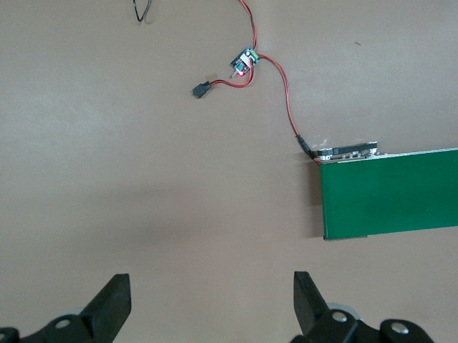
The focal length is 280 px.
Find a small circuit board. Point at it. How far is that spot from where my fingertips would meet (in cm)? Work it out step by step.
Where the fingertips would meet: at (213, 279), depth ≈ 16.4 cm
Small circuit board: at (248, 58), depth ≈ 54.0 cm
Forward = object depth - fingertip depth = 54.0 - 16.4 = 37.6 cm
Right of the fingertips ≈ 4.4 cm
Down from the fingertips ≈ -28.8 cm
Distance = sqrt(forward^2 + right^2 + down^2) = sqrt(37.6^2 + 4.4^2 + (-28.8)^2) = 47.6 cm
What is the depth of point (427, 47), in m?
0.54
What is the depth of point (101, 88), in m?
0.57
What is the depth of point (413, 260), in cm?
61.3
